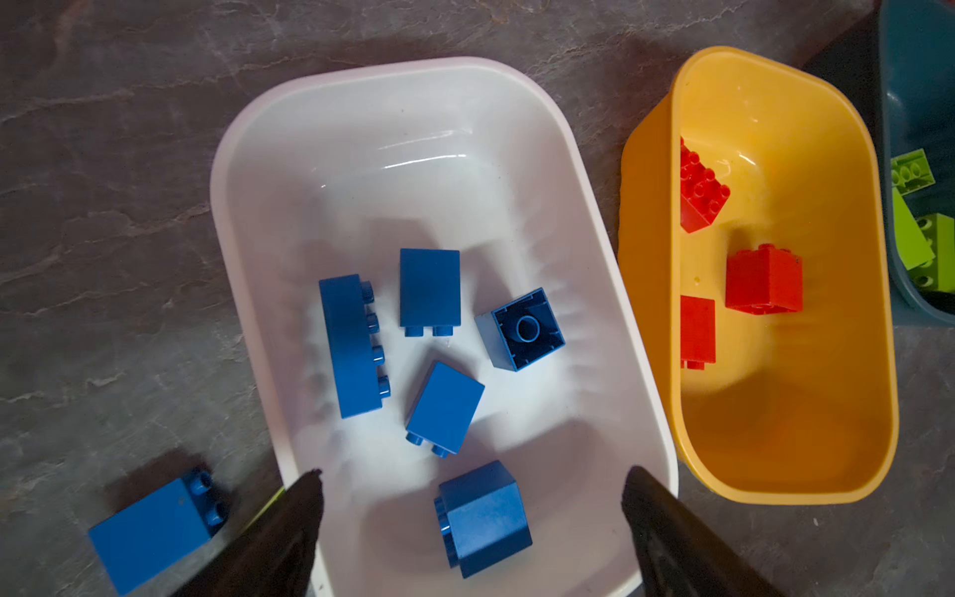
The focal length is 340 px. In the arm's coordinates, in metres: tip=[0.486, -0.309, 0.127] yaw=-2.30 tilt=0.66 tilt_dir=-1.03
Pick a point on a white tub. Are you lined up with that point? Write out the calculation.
White tub: pixel (362, 154)
Going straight down, the gripper lands at: (432, 425)
Offset right in the picture ~ -0.042 m
Offset up in the picture ~ 0.141 m
Picture right, in the arm's axes = (cos(yaw), sin(yaw)) = (cos(-2.30), sin(-2.30)) = (-0.666, -0.746)
Picture up, in the arm's axes = (-sin(yaw), cos(yaw)) = (0.746, -0.666)
Move = offset right * picture right + offset up * picture up = -0.042 * (-0.666, -0.746) + 0.141 * (0.746, -0.666) = (0.133, -0.063) m
Target = tip + move = (0.486, -0.309) + (0.133, -0.063) = (0.619, -0.372) m
Distance to move = sqrt(0.133**2 + (-0.063)**2) = 0.147 m
Lined up (within 0.02 m)? 0.147 >= 0.02, so no
